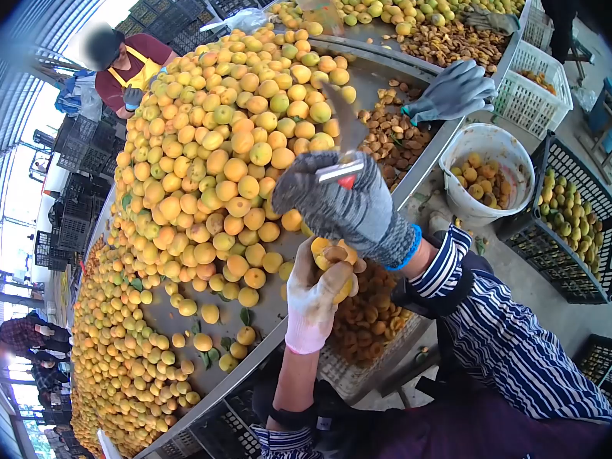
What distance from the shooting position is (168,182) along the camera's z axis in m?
0.49

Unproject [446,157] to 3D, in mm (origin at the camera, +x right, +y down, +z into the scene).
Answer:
(386, -199, 550)

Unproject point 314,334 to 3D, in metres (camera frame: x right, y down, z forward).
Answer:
(0.010, 0.118, 0.250)

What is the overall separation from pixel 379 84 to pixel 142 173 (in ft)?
2.06

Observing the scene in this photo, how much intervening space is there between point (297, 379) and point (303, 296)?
12.1 cm

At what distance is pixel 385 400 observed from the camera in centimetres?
63.0

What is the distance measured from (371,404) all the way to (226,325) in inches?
24.14

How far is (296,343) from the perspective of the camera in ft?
0.85

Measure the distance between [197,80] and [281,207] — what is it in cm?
52.4

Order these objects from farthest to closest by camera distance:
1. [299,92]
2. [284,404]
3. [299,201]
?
[299,92] → [284,404] → [299,201]

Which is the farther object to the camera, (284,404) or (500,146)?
(500,146)

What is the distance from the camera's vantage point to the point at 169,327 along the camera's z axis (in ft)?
1.89

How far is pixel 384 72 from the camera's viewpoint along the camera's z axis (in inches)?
18.19

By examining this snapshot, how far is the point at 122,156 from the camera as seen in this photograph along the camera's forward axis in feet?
1.58

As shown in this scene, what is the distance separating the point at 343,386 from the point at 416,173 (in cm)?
55.4

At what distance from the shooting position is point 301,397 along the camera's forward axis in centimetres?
26.4

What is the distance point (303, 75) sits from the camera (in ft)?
1.52

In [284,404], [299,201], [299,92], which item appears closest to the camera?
[299,201]

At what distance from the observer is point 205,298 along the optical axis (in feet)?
1.79

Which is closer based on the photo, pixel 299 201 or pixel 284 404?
pixel 299 201

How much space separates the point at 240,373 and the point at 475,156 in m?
0.89

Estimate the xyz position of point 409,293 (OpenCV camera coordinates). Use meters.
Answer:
(0.124, 0.076, 0.257)
